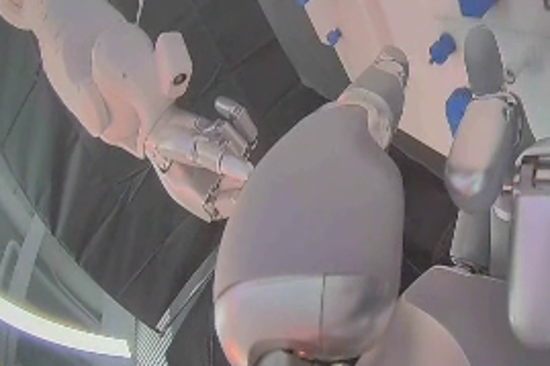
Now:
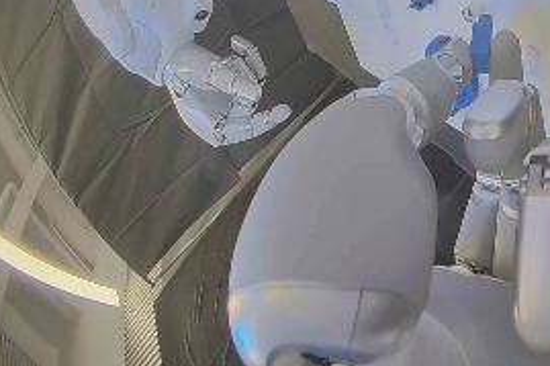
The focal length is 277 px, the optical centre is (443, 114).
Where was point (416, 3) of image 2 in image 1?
[436, 56]
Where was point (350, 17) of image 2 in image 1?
[351, 61]
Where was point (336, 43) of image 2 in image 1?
[334, 84]
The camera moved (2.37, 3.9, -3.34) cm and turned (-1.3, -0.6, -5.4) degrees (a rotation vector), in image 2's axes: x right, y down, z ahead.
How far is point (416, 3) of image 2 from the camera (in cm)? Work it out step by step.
In image 1: (436, 56)
Lens distortion: too large to triangulate
Depth ~ 22.5 cm
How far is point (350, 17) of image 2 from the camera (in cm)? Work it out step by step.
In image 1: (351, 61)
Lens distortion: too large to triangulate
Depth ~ 39.1 cm
